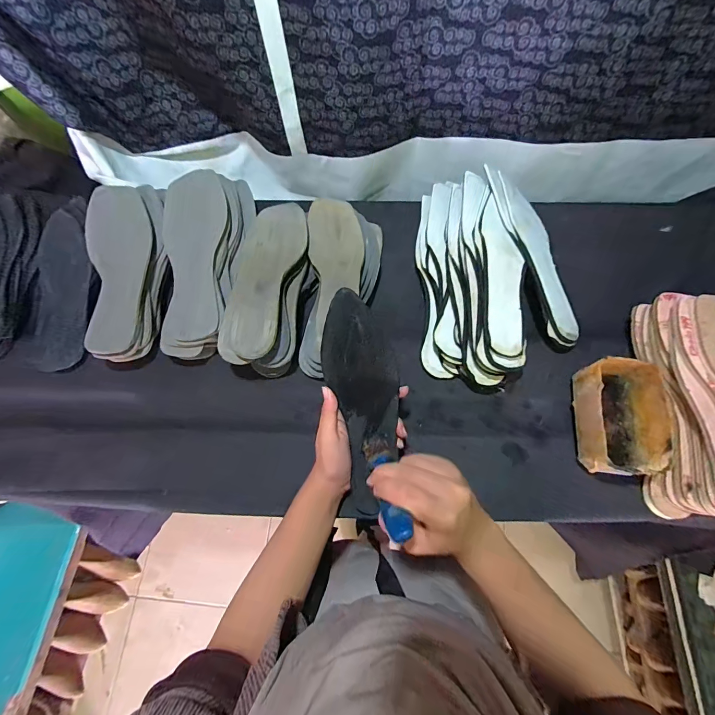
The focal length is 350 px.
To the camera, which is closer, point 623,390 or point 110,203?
point 623,390

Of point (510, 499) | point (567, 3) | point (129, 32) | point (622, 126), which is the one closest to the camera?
point (510, 499)

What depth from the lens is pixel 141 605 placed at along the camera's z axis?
3.904ft

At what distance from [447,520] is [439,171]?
0.729m

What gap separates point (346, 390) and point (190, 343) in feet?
0.702

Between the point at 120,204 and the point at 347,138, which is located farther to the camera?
the point at 347,138

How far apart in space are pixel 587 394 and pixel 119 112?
83.3cm

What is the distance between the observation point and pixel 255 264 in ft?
1.522

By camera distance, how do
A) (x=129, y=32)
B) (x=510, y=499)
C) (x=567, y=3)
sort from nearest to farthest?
(x=510, y=499) < (x=567, y=3) < (x=129, y=32)

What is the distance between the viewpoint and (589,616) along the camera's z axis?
3.689 ft

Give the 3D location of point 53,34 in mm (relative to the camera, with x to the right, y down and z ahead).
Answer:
(-433, -461, 500)

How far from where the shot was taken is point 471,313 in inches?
17.41

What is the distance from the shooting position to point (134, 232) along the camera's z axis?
0.490 m

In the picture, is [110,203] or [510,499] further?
[110,203]

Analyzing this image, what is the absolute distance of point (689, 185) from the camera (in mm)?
729

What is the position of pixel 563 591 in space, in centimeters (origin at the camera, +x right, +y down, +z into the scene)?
(70.1, 79.5, 119.2)

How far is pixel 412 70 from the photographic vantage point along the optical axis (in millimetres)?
551

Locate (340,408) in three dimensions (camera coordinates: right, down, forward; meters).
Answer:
(-0.019, 0.057, 0.388)

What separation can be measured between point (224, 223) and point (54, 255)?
283 mm

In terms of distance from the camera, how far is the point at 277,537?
1.261 feet

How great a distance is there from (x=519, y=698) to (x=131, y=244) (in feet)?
2.026

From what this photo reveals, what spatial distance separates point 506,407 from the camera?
455 millimetres

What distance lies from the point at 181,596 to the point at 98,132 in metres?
1.344
